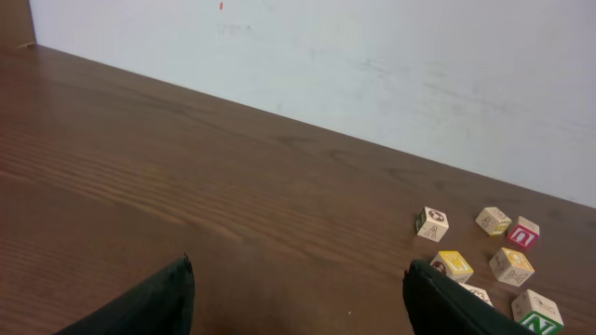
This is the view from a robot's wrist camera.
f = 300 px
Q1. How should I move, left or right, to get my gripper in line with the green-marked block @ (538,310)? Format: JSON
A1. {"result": "right"}

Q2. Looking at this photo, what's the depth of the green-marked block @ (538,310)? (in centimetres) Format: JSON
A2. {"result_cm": 30.3}

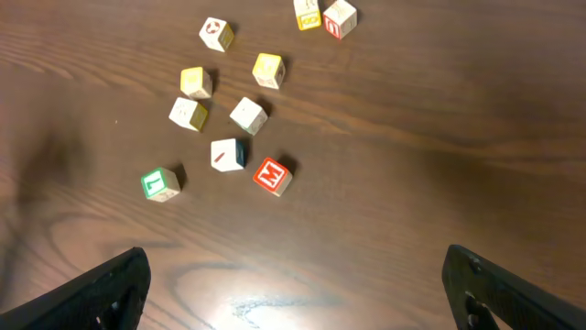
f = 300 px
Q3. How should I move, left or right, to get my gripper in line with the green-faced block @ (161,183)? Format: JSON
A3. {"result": "left"}

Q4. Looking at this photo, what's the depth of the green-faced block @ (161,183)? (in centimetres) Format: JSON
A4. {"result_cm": 35.1}

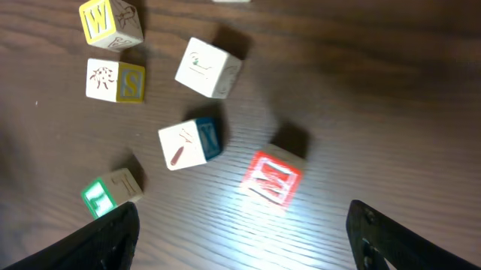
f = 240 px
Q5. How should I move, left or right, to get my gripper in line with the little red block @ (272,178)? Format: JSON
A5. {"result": "right"}

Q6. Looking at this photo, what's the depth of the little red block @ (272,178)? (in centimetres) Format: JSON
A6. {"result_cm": 14.8}

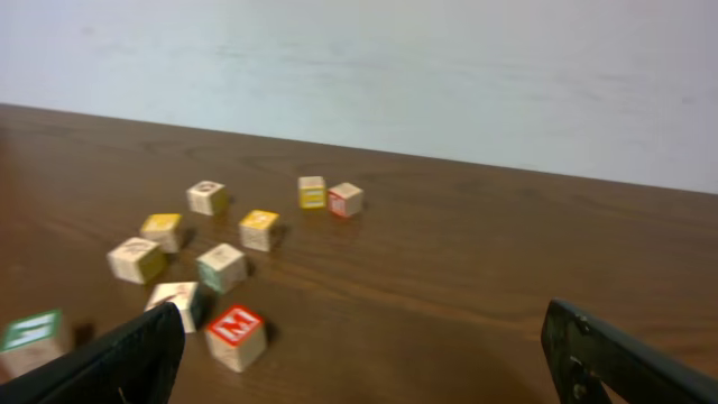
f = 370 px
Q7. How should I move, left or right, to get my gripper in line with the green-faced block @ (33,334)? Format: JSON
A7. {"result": "left"}

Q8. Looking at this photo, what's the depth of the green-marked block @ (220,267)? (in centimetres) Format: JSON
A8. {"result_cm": 31.8}

